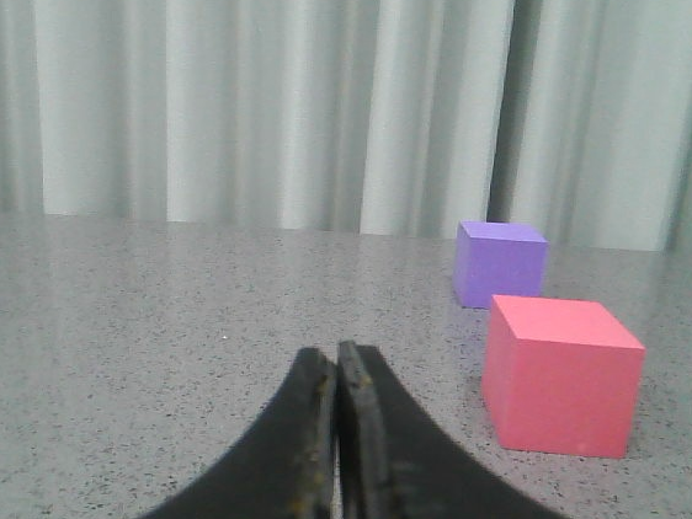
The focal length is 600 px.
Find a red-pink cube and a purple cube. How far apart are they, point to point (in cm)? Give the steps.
Red-pink cube: pixel (562, 363), depth ≈ 28.8 cm
Purple cube: pixel (501, 257), depth ≈ 47.7 cm
Gap in the image plane ≈ 5.3 cm
Depth gap = 47.7 - 28.8 = 18.9 cm
Total distance = sqrt(gap in the image plane^2 + depth gap^2) = sqrt(5.3^2 + 18.9^2) = 19.6 cm
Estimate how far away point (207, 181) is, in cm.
72.0
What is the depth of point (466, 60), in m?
0.676
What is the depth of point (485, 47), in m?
0.664
